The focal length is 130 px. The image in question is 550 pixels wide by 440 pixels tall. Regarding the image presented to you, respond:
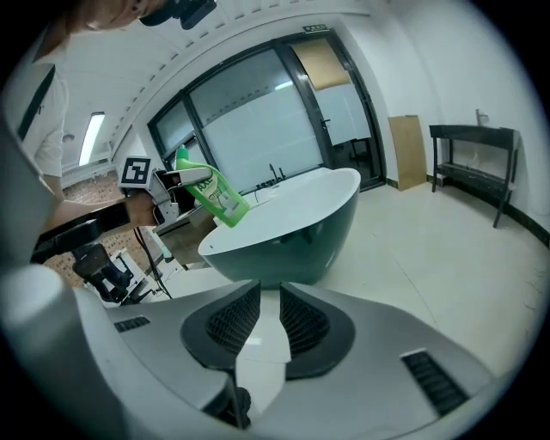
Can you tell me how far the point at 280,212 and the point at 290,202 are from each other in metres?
0.126

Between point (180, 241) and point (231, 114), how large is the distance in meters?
1.785

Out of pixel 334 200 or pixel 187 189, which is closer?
pixel 187 189

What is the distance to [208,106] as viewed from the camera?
4.573ft

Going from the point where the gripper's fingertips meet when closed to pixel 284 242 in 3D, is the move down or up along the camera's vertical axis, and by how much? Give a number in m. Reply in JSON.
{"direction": "down", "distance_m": 0.056}

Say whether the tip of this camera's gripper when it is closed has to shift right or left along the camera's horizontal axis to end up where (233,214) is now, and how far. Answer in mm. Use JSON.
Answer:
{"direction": "left", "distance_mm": 83}

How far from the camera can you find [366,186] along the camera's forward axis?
1.677 meters

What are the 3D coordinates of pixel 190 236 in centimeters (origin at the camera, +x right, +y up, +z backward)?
(-89.0, -20.0, -125.3)

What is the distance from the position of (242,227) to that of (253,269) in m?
0.518

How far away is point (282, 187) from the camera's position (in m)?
1.582

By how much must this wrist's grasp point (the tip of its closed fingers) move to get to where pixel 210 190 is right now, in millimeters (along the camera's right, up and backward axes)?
(-129, 115, -159)

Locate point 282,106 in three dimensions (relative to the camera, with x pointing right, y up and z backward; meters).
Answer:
(0.127, 1.449, -1.350)

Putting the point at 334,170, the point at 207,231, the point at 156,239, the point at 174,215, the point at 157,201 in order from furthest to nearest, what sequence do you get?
the point at 156,239 > the point at 207,231 > the point at 334,170 > the point at 174,215 > the point at 157,201

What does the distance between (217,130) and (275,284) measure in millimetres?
2027

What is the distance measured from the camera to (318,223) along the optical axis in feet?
1.618

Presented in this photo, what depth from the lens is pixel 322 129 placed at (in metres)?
1.403

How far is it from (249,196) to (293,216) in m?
0.880

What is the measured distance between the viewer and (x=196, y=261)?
144.3cm

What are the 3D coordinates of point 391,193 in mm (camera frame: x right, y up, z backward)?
(1575, 325, -1333)

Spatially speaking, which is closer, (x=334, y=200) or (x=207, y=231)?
(x=334, y=200)

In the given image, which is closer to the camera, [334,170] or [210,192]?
[210,192]

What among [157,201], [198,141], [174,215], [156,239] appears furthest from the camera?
[156,239]

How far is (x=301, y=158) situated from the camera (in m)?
1.648

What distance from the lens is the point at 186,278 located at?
144.5 centimetres

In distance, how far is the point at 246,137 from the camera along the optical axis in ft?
5.153

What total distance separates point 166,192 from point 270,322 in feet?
2.955

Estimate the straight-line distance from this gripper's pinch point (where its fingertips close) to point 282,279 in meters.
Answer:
0.755
